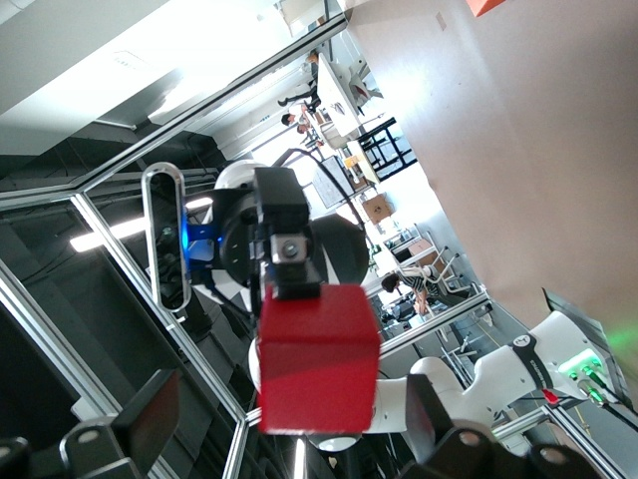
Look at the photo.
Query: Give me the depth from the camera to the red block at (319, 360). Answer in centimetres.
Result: 14.3
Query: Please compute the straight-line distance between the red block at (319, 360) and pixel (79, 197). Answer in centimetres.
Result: 155.1
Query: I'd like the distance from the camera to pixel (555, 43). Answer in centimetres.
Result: 46.8
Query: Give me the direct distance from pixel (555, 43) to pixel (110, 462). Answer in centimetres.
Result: 58.6
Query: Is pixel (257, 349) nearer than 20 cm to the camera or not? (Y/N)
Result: Y
